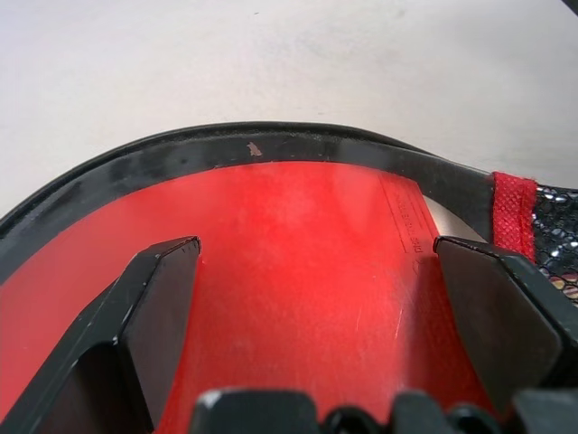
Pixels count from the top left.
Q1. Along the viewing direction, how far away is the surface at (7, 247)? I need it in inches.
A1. The depth of the surface at (7, 247) is 4.2 in.

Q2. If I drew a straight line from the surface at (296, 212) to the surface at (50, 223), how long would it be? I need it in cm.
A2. A straight line from the surface at (296, 212) to the surface at (50, 223) would be 8.1 cm long.

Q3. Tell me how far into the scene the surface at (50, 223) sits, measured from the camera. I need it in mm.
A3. The surface at (50, 223) has a depth from the camera of 114 mm.

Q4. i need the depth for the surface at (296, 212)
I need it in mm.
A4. Measured from the camera, the surface at (296, 212) is 121 mm away.

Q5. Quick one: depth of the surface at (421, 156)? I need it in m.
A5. The camera is separated from the surface at (421, 156) by 0.129 m.

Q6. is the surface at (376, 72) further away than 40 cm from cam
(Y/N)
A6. N.

